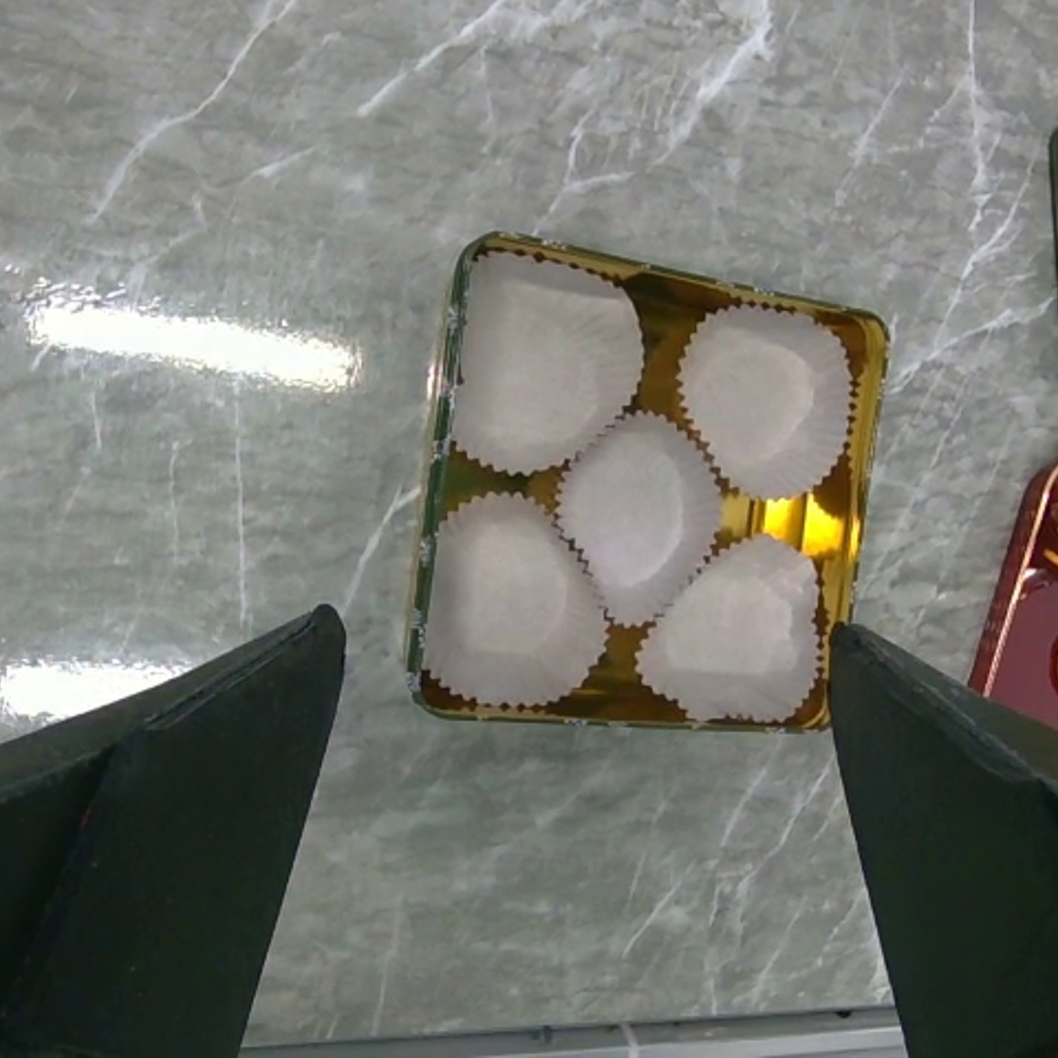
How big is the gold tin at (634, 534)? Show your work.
Physical span: about 17.4 cm
Endpoints: (608, 722), (671, 272)
Span in pixels = sqrt((671 - 608)^2 + (722 - 272)^2) = 454 px
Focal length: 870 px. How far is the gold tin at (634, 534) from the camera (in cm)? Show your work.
Distance from the camera = focal length * physical span / span in pixels = 870 * 17.4 / 454 = 33.3 cm
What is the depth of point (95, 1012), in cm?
8.1
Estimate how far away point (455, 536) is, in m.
0.327
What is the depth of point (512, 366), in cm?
32.7
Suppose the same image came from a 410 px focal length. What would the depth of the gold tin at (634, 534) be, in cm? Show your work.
Distance from the camera = focal length * physical span / span in pixels = 410 * 17.4 / 454 = 15.7 cm
